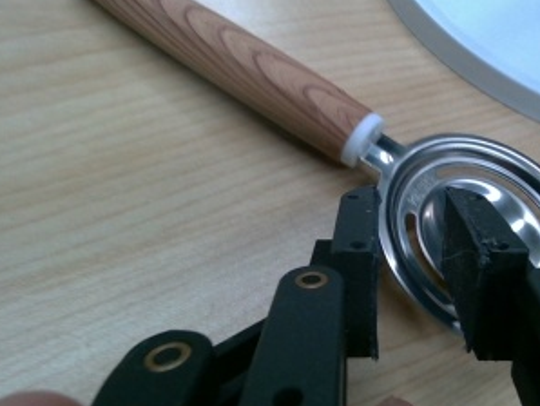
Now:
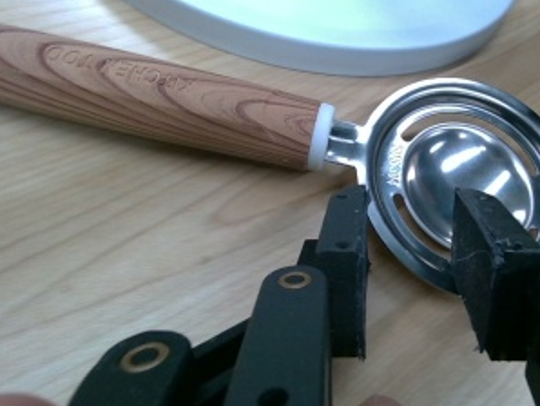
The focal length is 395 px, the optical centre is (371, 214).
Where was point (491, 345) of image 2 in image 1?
on the gripper
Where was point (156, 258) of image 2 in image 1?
hidden
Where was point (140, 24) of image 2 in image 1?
[458, 83]
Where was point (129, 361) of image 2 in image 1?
on the gripper
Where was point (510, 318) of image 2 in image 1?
on the gripper
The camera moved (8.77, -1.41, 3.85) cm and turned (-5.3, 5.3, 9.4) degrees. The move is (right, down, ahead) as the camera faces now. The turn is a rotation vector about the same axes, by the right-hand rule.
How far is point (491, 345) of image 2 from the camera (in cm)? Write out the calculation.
In image 1: it moves with the camera, so can't triangulate
Depth ≈ 7.6 cm
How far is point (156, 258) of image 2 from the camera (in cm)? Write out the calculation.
In image 1: hidden, so can't triangulate
Depth ≈ 9.7 cm
